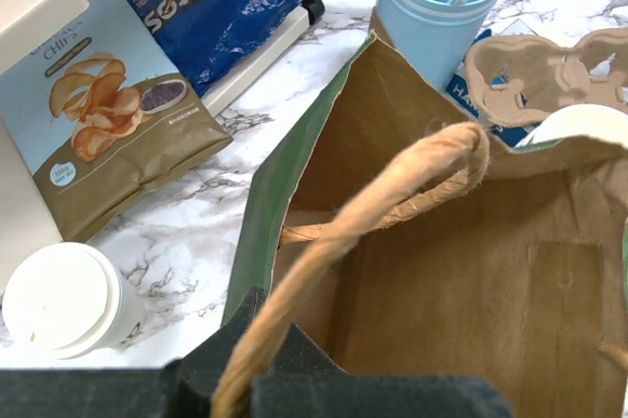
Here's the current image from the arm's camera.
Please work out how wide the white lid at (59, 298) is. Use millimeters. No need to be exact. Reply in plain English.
It measures about 84 mm.

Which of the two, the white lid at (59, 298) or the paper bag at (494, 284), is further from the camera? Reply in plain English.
It would be the white lid.

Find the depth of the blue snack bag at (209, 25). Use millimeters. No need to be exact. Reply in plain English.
Around 443 mm.

